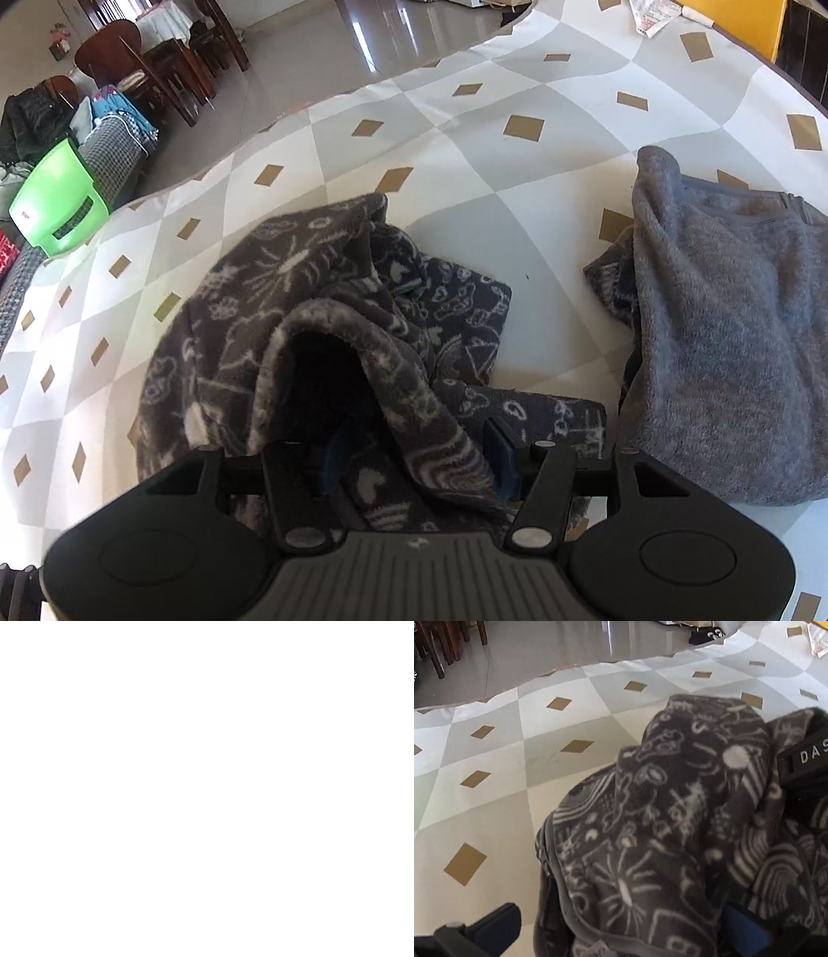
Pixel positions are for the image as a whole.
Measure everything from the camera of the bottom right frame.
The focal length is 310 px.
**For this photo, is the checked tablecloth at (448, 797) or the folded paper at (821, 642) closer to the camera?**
checked tablecloth

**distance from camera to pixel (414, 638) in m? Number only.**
1.545

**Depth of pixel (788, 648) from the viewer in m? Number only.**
0.682

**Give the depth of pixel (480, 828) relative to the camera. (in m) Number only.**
0.352

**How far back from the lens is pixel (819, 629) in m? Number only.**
0.594

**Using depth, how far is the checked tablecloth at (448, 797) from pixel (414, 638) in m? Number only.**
1.888

